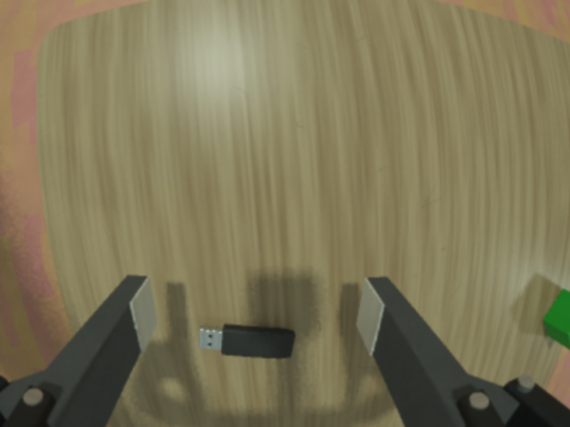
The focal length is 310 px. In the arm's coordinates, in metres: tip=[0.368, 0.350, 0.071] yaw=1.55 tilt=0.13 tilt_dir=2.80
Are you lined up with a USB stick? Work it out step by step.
USB stick: at (248, 340)
Where the gripper would land: (253, 266)
Gap right in the picture ≈ -0.003 m
Gap up in the picture ≈ -0.039 m
Picture right, in the arm's axes = (cos(yaw), sin(yaw)) = (cos(1.55), sin(1.55)) = (0.021, 1.000)
Picture up, in the arm's axes = (-sin(yaw), cos(yaw)) = (-1.000, 0.021)
Move = gap right × picture right + gap up × picture up = -0.003 × (0.021, 1.000) + (-0.039) × (-1.000, 0.021) = (0.039, -0.004) m
Goal = tip + move = (0.368, 0.350) + (0.039, -0.004) = (0.407, 0.346) m
Distance to move = √(0.039² + (-0.004)²) = 0.039 m
Lined up (within 0.02 m)? 0.039 ≥ 0.02, so no
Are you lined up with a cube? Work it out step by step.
Cube: at (567, 319)
Where the gripper would land: (253, 266)
Gap right in the picture ≈ 0.249 m
Gap up in the picture ≈ -0.060 m
Picture right, in the arm's axes = (cos(yaw), sin(yaw)) = (cos(1.55), sin(1.55)) = (0.021, 1.000)
Picture up, in the arm's axes = (-sin(yaw), cos(yaw)) = (-1.000, 0.021)
Move = gap right × picture right + gap up × picture up = 0.249 × (0.021, 1.000) + (-0.060) × (-1.000, 0.021) = (0.065, 0.248) m
Goal = tip + move = (0.368, 0.350) + (0.065, 0.248) = (0.433, 0.598) m
Distance to move = √(0.065² + 0.248²) = 0.256 m
Lined up (within 0.02 m)? 0.256 ≥ 0.02, so no
